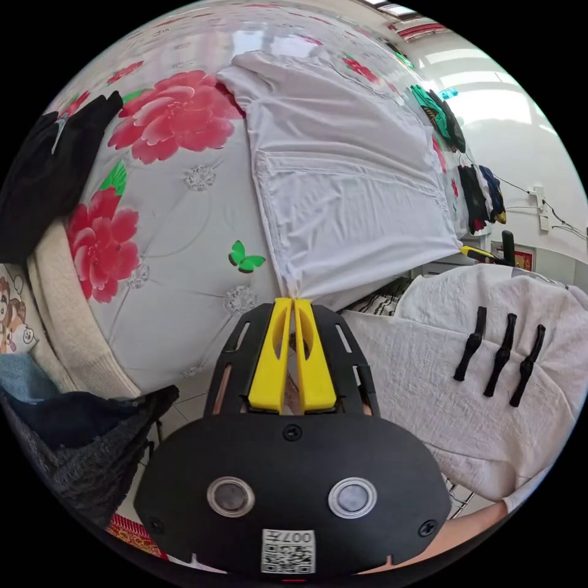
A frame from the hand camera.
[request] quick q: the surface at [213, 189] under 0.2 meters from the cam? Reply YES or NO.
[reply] YES
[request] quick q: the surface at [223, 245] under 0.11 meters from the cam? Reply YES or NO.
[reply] NO
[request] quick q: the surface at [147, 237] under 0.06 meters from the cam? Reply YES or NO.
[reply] NO
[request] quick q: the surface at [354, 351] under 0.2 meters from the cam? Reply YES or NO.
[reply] YES
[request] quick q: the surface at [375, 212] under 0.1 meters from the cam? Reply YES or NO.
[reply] NO
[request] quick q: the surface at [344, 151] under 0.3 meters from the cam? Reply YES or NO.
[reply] YES
